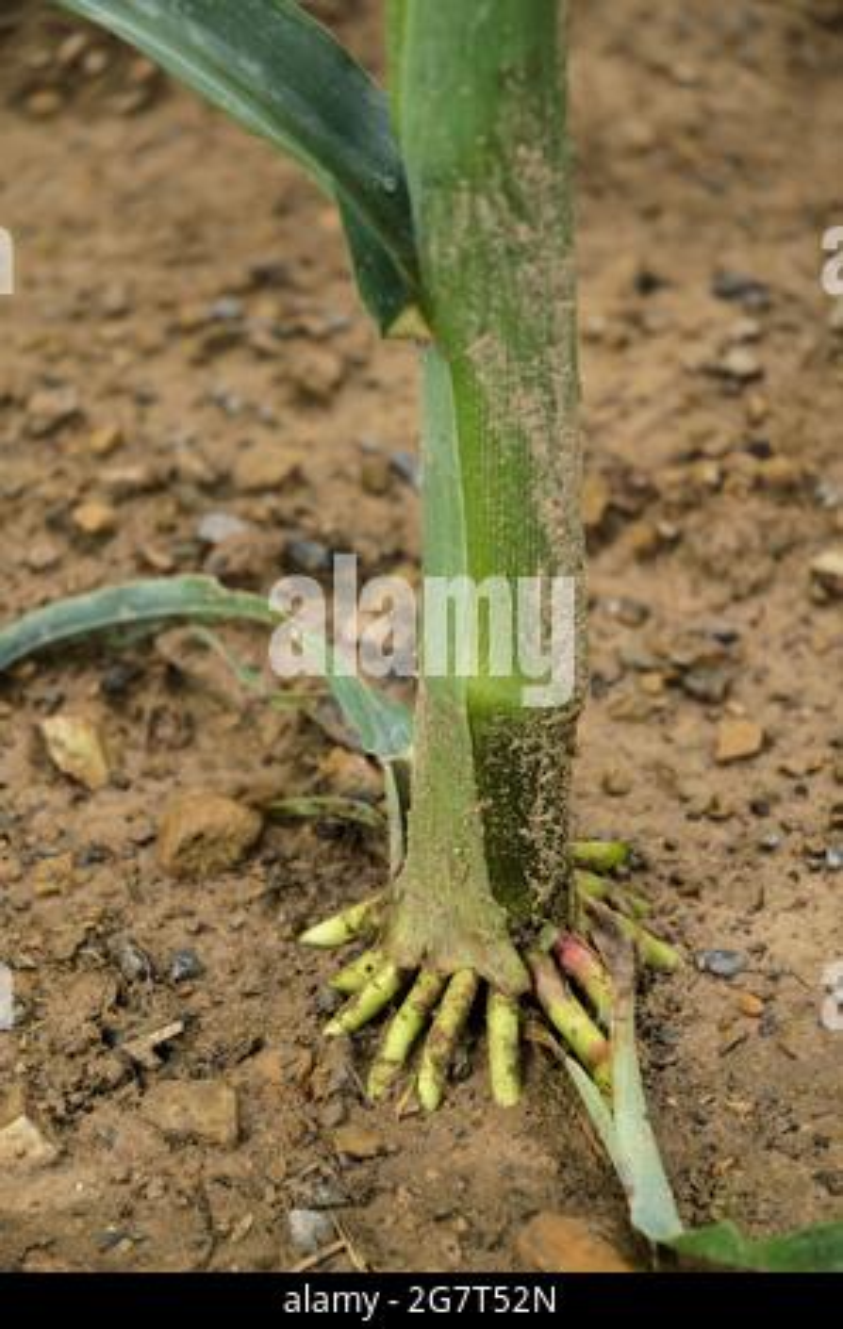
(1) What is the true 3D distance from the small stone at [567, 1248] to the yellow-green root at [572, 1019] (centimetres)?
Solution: 3.9 centimetres
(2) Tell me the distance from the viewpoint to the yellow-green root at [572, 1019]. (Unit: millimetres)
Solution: 448 millimetres
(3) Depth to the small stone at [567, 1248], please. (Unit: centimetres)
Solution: 42.4 centimetres
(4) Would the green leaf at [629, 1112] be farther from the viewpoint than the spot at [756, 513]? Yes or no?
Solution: No
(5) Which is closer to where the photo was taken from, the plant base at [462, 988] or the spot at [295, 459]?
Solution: The plant base at [462, 988]
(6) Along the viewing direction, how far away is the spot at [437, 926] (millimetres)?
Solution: 459 millimetres
